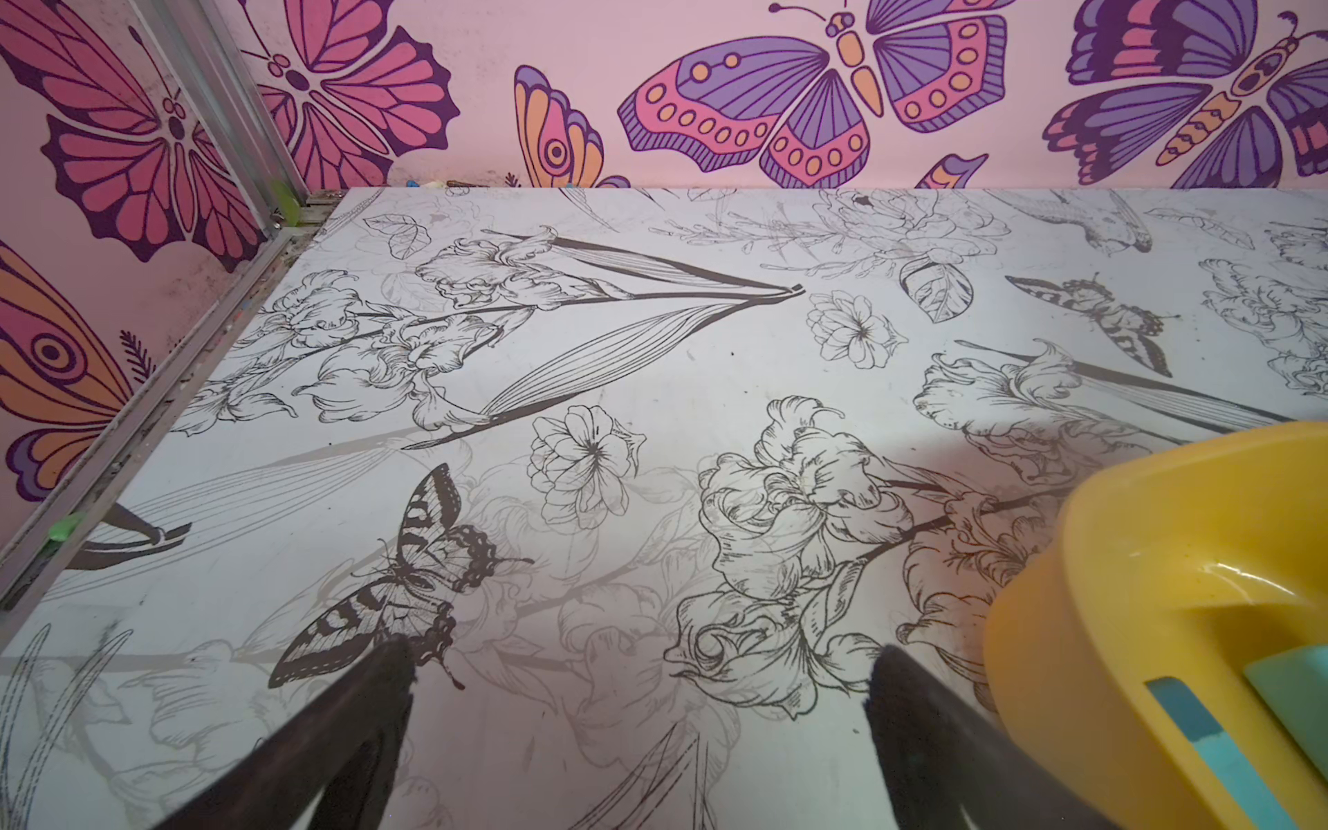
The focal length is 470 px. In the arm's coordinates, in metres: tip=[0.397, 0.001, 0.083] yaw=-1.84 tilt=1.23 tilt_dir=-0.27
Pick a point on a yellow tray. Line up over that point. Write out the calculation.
Yellow tray: at (1178, 583)
Going straight down, the gripper lands at: (649, 749)
Offset right in the image ≈ 0.207 m
Offset up in the image ≈ 0.049 m
Image right, in the arm's axes = (cos(yaw), sin(yaw)) = (cos(-1.84), sin(-1.84)) = (-0.266, -0.964)
Image up, in the arm's axes = (-sin(yaw), cos(yaw)) = (0.964, -0.266)
Move = offset right · image right + offset up · image up = 0.207 · (-0.266, -0.964) + 0.049 · (0.964, -0.266) = (-0.008, -0.213) m
Target = tip + move = (0.397, 0.001) + (-0.008, -0.213) = (0.389, -0.212) m
Distance to move = √((-0.008)² + (-0.213)²) = 0.213 m
Lined up before the move (within 0.02 m)? 0.213 ≥ 0.02, so no
